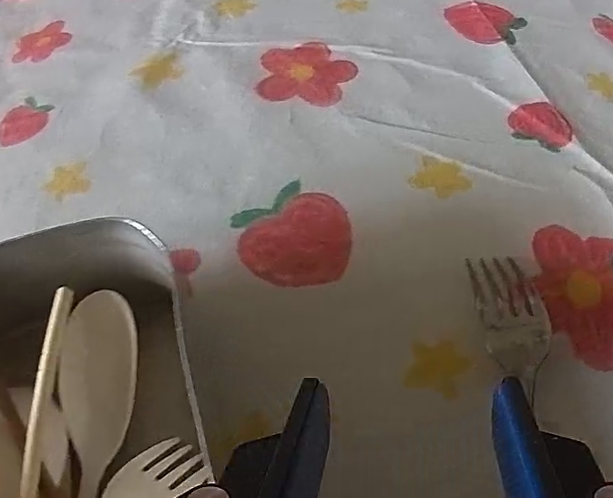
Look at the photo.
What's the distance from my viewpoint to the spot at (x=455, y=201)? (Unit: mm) About 245 mm from the camera.
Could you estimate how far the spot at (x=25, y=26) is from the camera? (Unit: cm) Close to 34.2 cm.
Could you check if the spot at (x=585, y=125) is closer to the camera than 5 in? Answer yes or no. No
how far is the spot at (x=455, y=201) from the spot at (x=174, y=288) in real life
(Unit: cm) About 13.7 cm apart.
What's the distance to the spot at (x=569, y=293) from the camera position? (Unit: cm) 21.7 cm, roughly.
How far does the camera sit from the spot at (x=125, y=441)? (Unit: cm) I'd estimate 19.0 cm.
